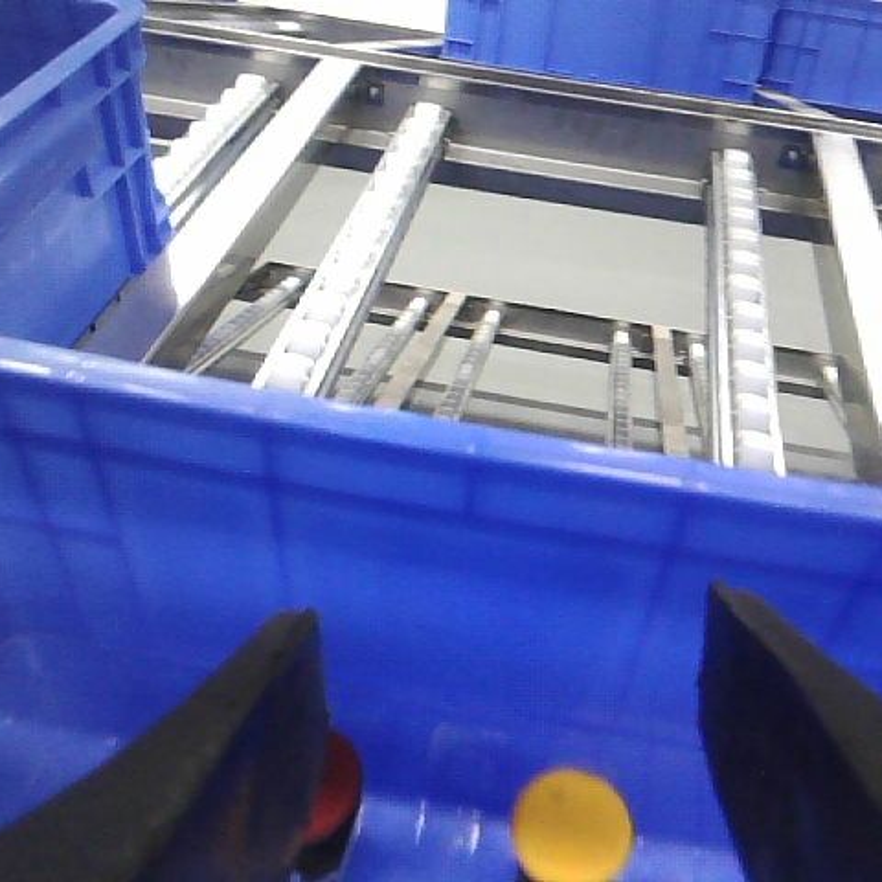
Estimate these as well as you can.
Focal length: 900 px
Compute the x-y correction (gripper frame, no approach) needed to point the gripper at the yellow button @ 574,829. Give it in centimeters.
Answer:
right by 2.2 centimeters; down by 14.8 centimeters
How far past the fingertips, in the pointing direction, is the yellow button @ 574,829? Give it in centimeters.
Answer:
12.2 centimeters
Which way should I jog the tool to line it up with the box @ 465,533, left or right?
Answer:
left
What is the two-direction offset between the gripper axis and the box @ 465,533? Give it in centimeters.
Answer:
left by 1.2 centimeters; down by 7.4 centimeters
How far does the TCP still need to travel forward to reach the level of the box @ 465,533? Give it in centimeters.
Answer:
17.8 centimeters
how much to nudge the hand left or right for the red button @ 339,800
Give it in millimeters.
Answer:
left by 52 millimeters
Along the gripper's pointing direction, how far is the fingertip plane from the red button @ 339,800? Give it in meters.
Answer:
0.128 meters
